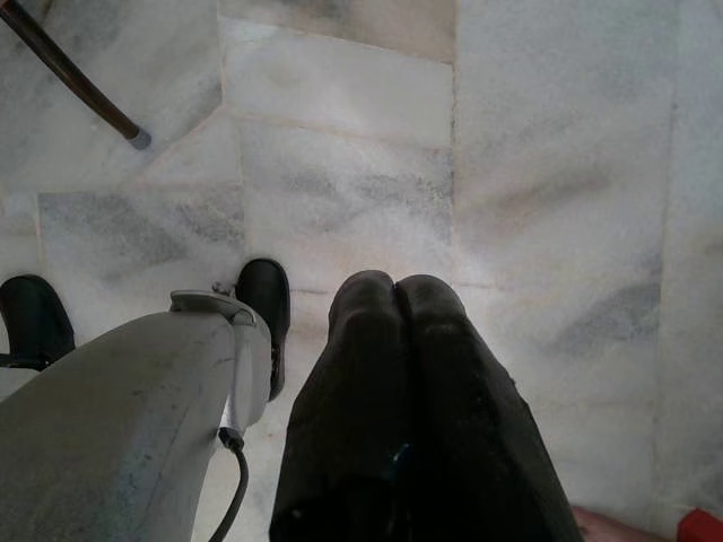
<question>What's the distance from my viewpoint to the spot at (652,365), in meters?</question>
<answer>0.673 meters</answer>
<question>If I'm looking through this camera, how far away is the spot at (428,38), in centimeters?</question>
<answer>60.2 centimeters</answer>
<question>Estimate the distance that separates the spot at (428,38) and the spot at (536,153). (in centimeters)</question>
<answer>21.1 centimeters</answer>
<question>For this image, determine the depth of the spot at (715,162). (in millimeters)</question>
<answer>651 millimeters</answer>
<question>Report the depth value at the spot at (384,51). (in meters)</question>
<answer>0.601 meters</answer>
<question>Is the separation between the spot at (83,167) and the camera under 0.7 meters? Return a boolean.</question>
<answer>true</answer>
